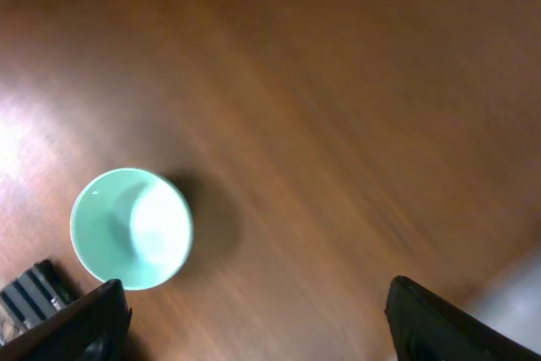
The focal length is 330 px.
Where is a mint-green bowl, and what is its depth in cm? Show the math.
Position in the image: (131, 224)
Opposite edges: (131, 168), (131, 289)
Span in pixels = 289 − 168 = 121 px
Real span ≈ 12.5 cm
Distance = focal length × real span / span in pixels = 330 × 12.5 / 121 = 34.1 cm
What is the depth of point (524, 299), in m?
0.356
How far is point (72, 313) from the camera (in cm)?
7.0
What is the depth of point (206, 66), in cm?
35.9
